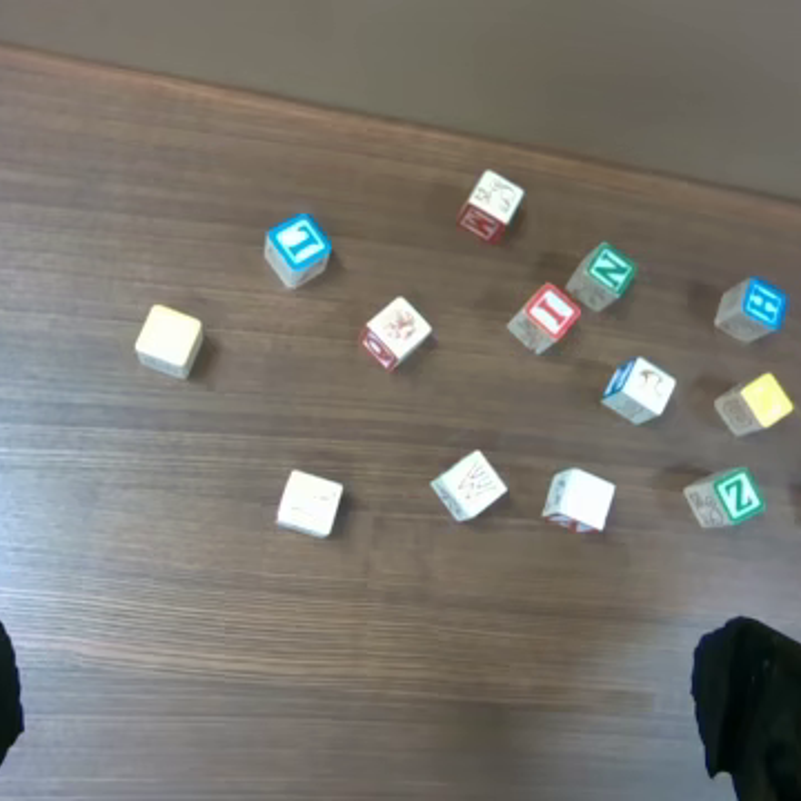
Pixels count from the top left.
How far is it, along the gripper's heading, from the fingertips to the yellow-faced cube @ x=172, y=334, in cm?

32.1 cm

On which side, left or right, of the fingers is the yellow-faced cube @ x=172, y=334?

left

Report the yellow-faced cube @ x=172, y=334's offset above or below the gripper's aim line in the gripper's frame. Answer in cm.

down by 7.6 cm

